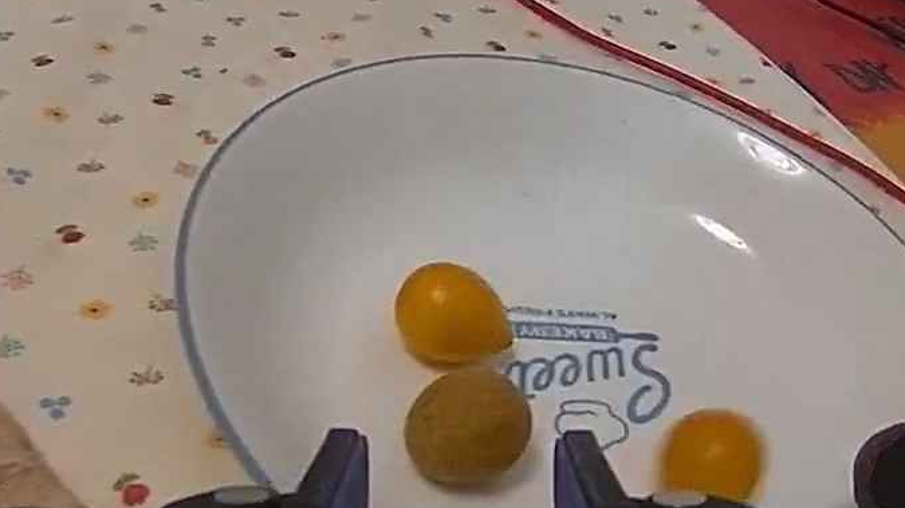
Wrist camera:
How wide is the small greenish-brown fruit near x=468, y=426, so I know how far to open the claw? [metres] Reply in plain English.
Around 0.027 m across.

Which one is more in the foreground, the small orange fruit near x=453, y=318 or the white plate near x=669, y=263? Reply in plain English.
I'd say the small orange fruit.

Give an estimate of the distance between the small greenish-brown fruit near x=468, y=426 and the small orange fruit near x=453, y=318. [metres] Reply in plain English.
approx 0.036 m

